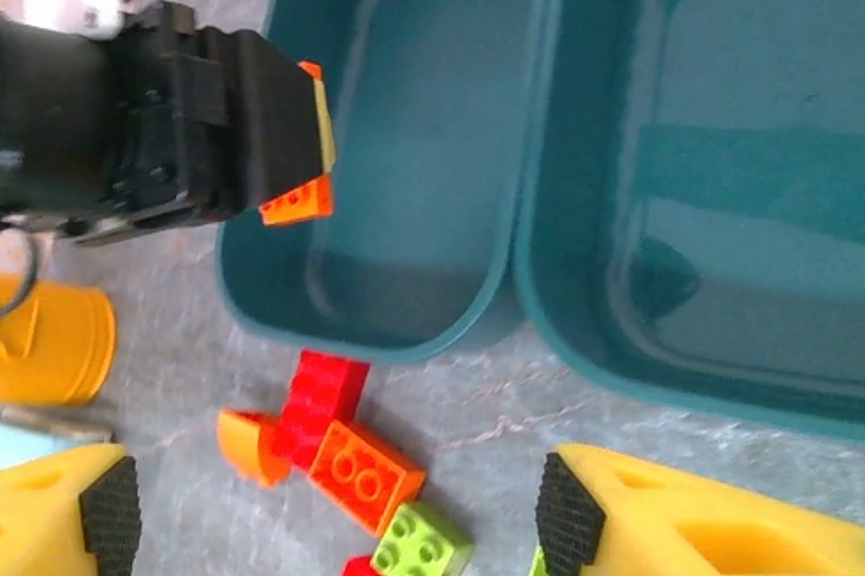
If this photo were turned upside down, which would then appear higher in it: the yellow pen cup at <29, 346> or the pale blue tube at <2, 437>?
Answer: The pale blue tube
To protect a centred gripper from the yellow pen cup at <29, 346>, on which side should a bumper pad go, right or left?
Answer: Left
